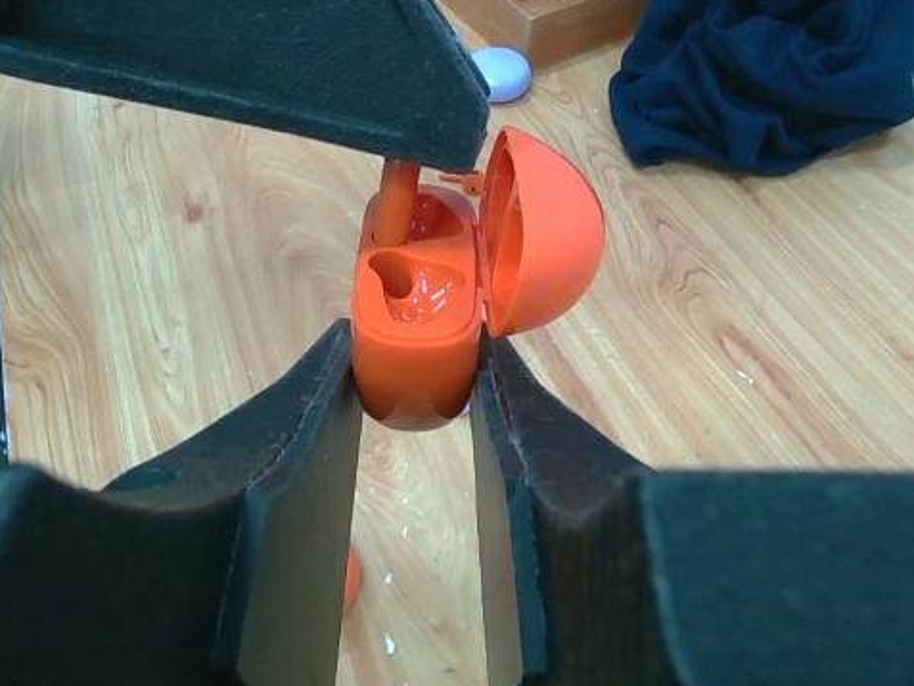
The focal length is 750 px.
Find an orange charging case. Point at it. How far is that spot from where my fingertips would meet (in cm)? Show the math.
Where the fingertips would meet: at (418, 340), depth ≈ 14.9 cm
Orange charging case: at (504, 265), depth ≈ 11.5 cm
Forward = object depth - fingertip depth = 11.5 - 14.9 = -3.4 cm
Right of the fingertips ≈ 1.5 cm
Down from the fingertips ≈ -1.6 cm
Straight-line distance = √(forward² + right² + down²) = √((-3.4)² + 1.5² + (-1.6)²) = 4.0 cm
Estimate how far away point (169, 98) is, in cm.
10.4
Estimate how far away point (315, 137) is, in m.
0.114
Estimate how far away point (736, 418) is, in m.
0.370
